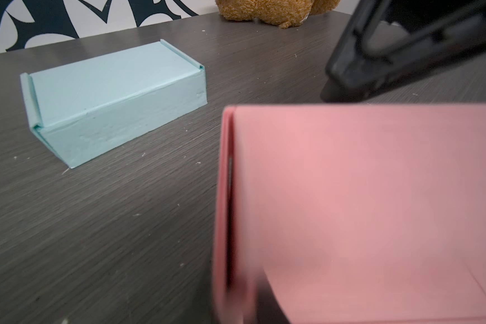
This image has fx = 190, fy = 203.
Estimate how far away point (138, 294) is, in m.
0.108
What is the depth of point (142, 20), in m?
0.453
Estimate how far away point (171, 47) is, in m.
0.235
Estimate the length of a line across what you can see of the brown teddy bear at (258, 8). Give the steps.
Physical size ≈ 27.4 cm
Opposite edges: (218, 8), (332, 8)
Size in pixels = 332 - 218 = 114 px
